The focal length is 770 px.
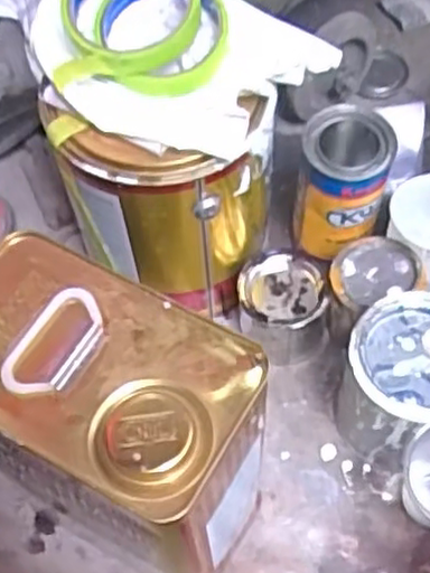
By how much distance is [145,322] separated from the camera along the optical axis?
407mm

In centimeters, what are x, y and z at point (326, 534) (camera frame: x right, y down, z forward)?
(8.7, 19.4, 58.9)

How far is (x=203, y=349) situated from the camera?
0.39 m

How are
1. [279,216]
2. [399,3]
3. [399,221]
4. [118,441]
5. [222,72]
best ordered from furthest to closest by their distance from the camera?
1. [399,3]
2. [279,216]
3. [399,221]
4. [222,72]
5. [118,441]

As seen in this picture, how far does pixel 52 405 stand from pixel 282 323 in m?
0.27

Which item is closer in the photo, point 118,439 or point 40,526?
point 118,439

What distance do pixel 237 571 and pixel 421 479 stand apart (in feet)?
0.53

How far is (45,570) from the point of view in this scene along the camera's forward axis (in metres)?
0.59

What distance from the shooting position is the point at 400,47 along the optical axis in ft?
2.86

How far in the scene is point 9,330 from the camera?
0.41 m

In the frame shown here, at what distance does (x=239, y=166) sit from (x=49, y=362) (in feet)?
0.69

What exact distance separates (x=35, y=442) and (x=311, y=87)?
0.51 metres

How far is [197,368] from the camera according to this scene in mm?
390

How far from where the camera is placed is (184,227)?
56.1 centimetres

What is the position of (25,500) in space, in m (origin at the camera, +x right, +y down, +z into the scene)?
(-0.153, 0.173, 0.613)

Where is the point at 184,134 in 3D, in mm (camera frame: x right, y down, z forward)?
(-21, -104, 538)

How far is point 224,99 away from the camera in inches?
20.51

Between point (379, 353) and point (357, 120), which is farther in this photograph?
point (357, 120)

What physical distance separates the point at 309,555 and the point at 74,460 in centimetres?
28.5

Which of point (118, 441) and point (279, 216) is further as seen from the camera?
point (279, 216)

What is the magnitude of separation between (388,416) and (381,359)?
0.04 metres

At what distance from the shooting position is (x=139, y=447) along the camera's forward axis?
364 millimetres

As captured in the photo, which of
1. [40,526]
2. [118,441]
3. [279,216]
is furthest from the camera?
[279,216]
